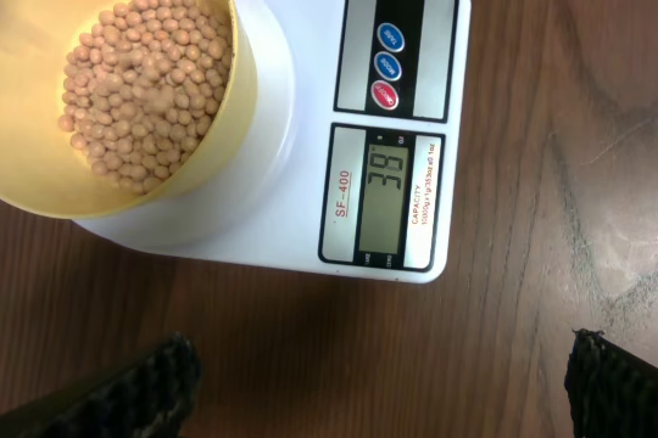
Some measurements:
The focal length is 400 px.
Give me the in-plane correction for aiming the gripper at the pale yellow bowl at (46, 183). A rough figure will do.
Move 13 cm to the left and 2 cm up to align with the pale yellow bowl at (46, 183).
depth of the pale yellow bowl at (46, 183)
A rough figure will do.
Depth: 16 cm.
Would you say the scale at (325, 202) is left or right of the gripper?
The answer is left.
